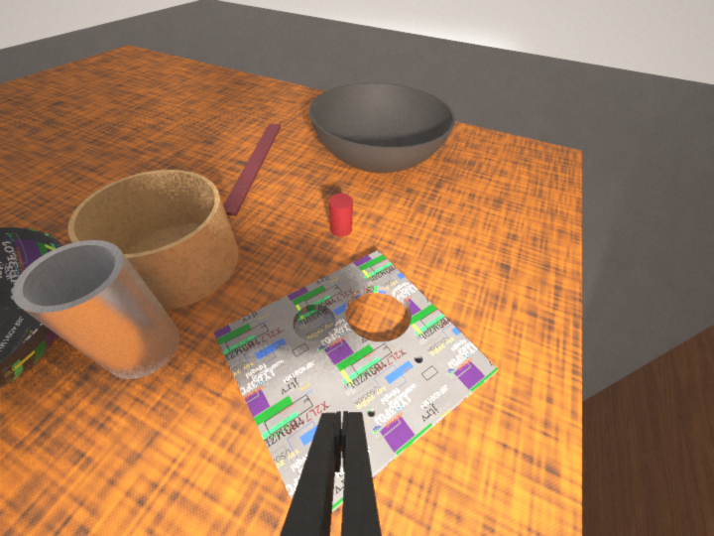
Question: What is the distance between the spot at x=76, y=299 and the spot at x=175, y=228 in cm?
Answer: roughly 13.1 centimeters

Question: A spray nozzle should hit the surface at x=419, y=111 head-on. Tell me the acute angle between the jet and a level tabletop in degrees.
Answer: roughly 27 degrees

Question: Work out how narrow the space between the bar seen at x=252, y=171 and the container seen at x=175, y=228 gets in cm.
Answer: roughly 1.8 centimeters

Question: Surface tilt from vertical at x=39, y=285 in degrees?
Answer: roughly 0 degrees

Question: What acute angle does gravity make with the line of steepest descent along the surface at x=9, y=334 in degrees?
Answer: roughly 90 degrees

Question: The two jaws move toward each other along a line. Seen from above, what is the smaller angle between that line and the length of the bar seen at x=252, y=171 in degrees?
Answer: roughly 84 degrees

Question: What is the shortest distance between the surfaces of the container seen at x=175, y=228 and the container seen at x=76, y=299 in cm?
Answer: roughly 0.7 centimeters

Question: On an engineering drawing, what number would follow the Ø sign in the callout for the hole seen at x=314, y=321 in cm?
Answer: roughly 3.4 centimeters

